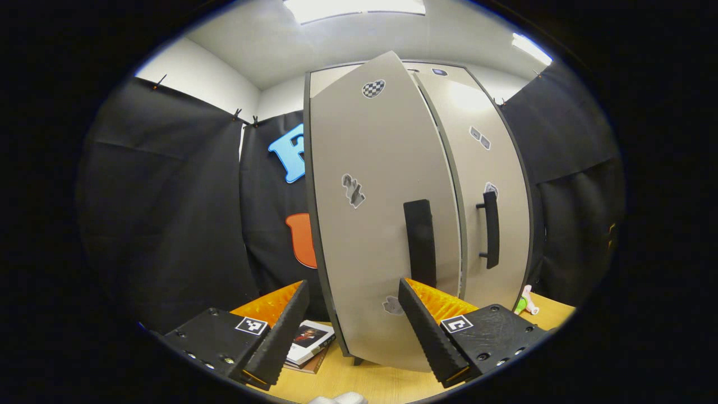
Query: Need to know the nearer one: the point at (473, 108) or the point at (218, 125).
Result: The point at (473, 108)
Query: Need to know the nearer one: the point at (248, 310) or the point at (420, 145).
Result: The point at (248, 310)
Query: Need to know the nearer one: the point at (362, 115) or the point at (314, 211).
Result: The point at (362, 115)
Query: How far into the scene is the point at (431, 124), counting from the camera?
Result: Around 23.0 centimeters
Query: How far do you reckon the point at (314, 211) is from the point at (248, 310)?
Result: Around 28.2 centimeters
Query: Taking depth into account, what's the distance between the point at (473, 108) and the point at (420, 145)?
Result: Around 19.2 centimeters
